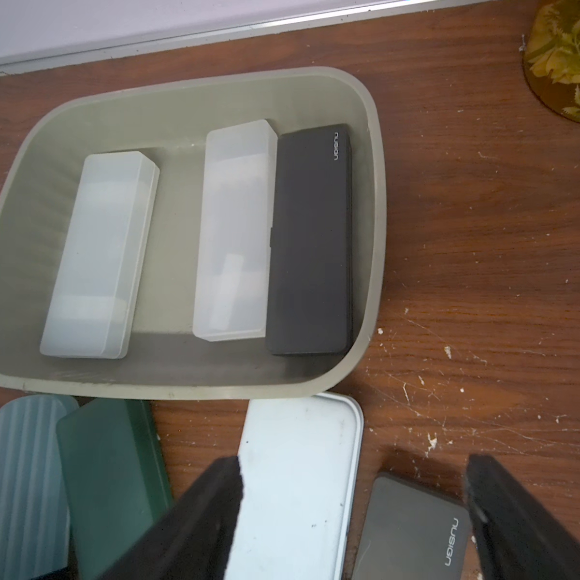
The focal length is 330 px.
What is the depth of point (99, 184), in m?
0.34
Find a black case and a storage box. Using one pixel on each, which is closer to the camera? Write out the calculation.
Black case: pixel (310, 234), depth ≈ 28.3 cm
Storage box: pixel (158, 122), depth ≈ 33.5 cm
Comparison: 28.3 < 33.5
Closer to the camera: black case
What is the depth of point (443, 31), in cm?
36.0
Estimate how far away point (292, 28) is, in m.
0.40
